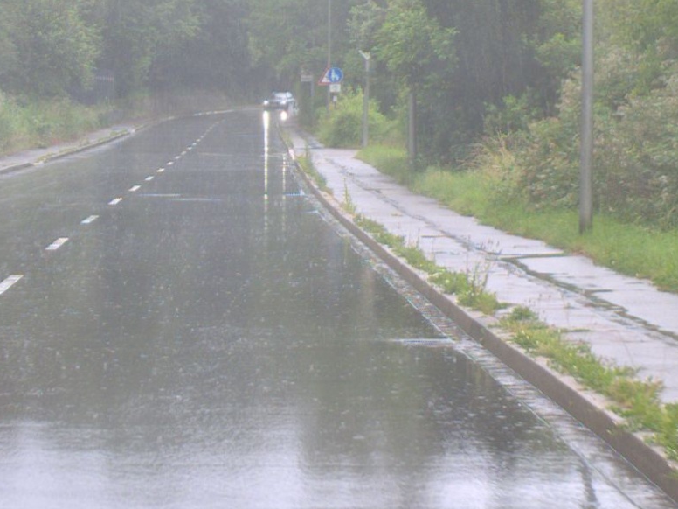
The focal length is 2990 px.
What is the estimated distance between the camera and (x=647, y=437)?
44.3 feet

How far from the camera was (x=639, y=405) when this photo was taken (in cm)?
1479

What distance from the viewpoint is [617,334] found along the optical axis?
1956 centimetres

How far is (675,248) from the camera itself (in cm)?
2755

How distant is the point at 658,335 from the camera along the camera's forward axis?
19581 millimetres

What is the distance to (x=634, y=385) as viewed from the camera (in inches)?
603

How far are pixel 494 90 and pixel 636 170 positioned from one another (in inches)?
883

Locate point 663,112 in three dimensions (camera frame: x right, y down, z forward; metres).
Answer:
(3.77, -1.64, 34.98)

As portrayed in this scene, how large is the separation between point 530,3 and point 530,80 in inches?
60.5

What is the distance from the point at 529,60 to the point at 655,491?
46.2 m

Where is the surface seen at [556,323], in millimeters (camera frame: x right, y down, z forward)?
(1455, 458, 20223)

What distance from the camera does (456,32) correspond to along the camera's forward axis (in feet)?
193

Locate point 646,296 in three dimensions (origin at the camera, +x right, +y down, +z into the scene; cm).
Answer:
(240, 32, 2355)

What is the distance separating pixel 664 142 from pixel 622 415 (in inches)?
808

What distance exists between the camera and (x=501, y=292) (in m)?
23.0

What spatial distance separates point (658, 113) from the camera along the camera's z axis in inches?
1462
